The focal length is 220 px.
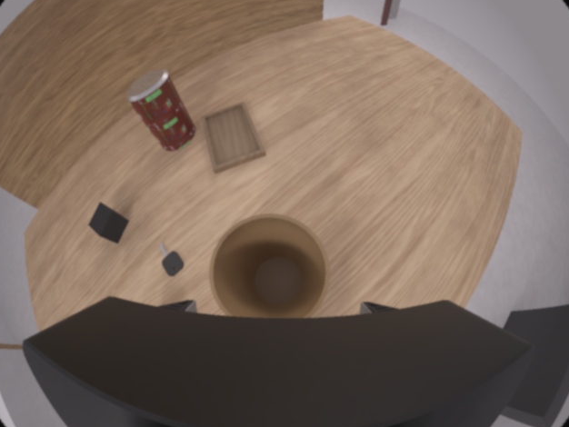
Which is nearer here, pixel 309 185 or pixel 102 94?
pixel 309 185

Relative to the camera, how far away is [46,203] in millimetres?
302

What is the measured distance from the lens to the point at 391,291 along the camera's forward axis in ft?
0.729

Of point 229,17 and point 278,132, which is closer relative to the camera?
point 278,132

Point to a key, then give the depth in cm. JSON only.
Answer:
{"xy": [172, 262], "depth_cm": 24.3}

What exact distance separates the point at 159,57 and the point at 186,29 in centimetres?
10.8

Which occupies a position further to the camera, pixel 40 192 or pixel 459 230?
pixel 40 192

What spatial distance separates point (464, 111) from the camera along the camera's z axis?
33.2 centimetres

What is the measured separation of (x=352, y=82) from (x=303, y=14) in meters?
0.531

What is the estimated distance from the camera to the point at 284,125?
12.42 inches

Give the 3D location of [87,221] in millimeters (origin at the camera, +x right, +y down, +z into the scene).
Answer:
(-348, 14, 275)

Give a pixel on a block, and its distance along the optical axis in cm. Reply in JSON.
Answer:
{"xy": [108, 223], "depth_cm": 23.1}

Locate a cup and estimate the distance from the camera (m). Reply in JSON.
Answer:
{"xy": [269, 269], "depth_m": 0.236}

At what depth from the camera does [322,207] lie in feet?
0.866

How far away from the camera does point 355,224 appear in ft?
0.833

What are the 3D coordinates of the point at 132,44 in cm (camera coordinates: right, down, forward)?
(-38.0, -42.1, 33.2)

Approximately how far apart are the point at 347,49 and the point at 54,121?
2.539 feet

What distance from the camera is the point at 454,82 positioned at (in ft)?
1.229

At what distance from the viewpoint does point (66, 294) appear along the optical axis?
22.7 cm

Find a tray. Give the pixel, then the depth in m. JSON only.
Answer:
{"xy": [232, 137], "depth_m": 0.308}

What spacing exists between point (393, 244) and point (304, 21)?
847 mm

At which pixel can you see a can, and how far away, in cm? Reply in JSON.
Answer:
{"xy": [162, 110], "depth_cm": 23.2}
